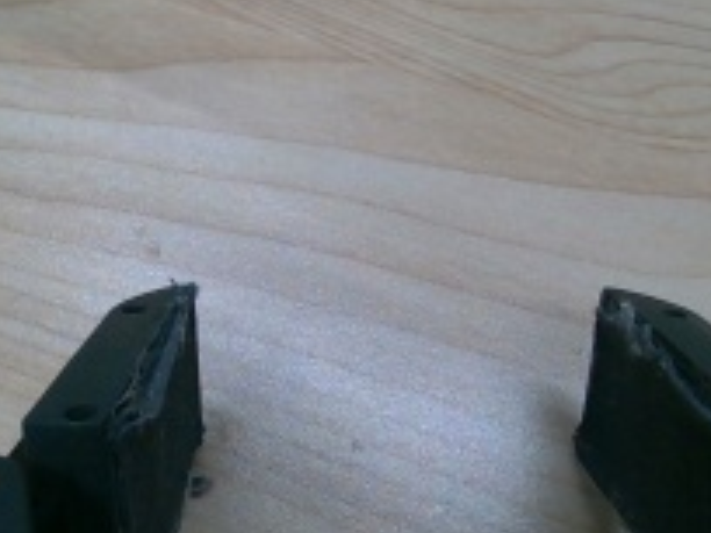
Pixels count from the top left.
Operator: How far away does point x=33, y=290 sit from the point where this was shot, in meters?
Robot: Measured from the camera, point x=33, y=290 is 0.117 meters away.
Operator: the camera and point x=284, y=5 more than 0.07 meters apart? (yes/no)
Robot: yes
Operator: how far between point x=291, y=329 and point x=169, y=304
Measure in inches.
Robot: The estimated distance from point x=169, y=304 to point x=291, y=329 is 1.1 inches.
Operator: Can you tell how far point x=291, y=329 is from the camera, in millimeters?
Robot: Relative to the camera, point x=291, y=329 sits at a depth of 114 millimeters.
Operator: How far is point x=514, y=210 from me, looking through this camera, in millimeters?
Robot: Seen from the camera, point x=514, y=210 lies at a depth of 128 millimeters.
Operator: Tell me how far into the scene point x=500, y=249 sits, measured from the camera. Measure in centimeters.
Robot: Point x=500, y=249 appears at a camera distance of 12.4 centimeters.
